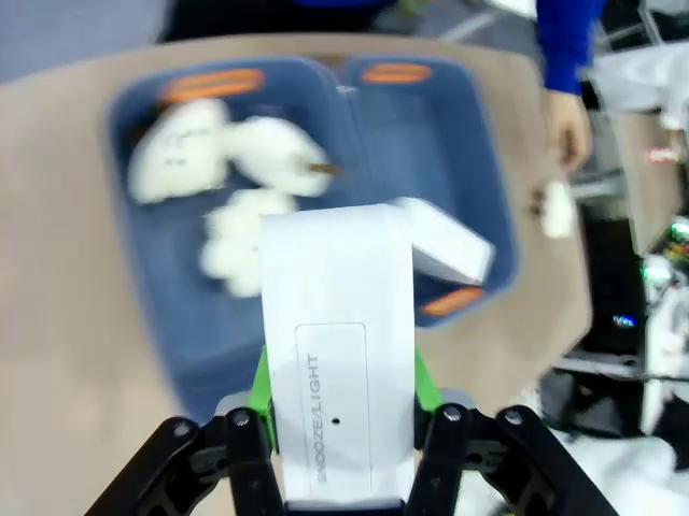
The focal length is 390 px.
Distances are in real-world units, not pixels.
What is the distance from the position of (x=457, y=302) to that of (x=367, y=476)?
1.059ft

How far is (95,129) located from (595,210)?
2941mm

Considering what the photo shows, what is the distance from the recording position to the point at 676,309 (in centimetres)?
152.0

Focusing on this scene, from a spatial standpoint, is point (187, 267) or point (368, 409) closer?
point (368, 409)

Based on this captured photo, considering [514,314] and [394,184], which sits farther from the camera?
[514,314]

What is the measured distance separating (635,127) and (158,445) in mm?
1961

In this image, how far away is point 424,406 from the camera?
10.8 centimetres

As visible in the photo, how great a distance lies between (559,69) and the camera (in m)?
0.471

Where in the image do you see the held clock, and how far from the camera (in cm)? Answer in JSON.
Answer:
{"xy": [339, 344], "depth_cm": 11.0}

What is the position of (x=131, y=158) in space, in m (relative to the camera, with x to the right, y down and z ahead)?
(-0.194, -0.096, 0.311)

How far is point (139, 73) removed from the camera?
0.325 m

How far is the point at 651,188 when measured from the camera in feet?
4.531

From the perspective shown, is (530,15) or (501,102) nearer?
(501,102)

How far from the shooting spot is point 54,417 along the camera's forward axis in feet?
0.884

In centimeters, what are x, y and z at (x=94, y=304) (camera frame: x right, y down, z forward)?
(-22.5, 3.7, 30.1)

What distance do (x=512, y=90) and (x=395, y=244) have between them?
664 millimetres

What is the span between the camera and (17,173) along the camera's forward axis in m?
0.265

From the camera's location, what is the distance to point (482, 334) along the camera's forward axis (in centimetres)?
54.2
